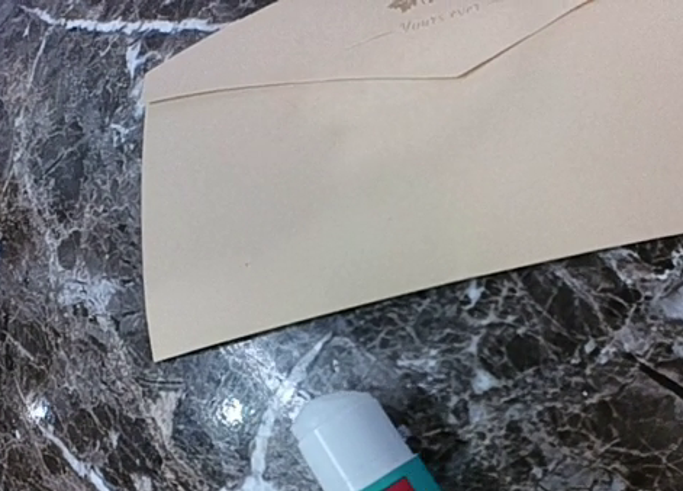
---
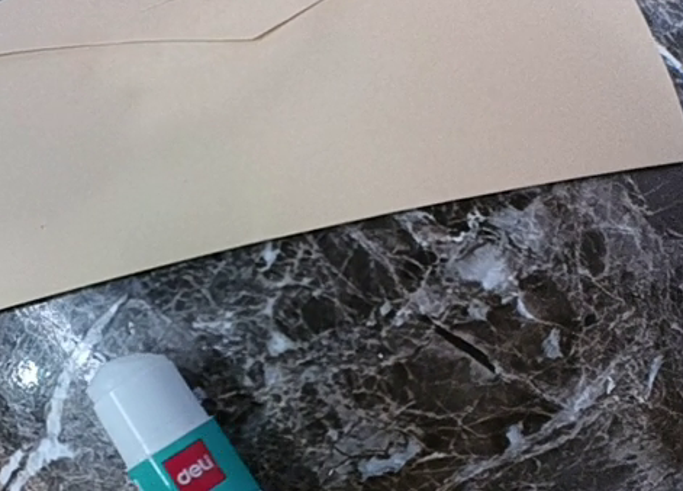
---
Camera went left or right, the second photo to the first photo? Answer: Left.
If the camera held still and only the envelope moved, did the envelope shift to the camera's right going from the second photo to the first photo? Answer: Yes.
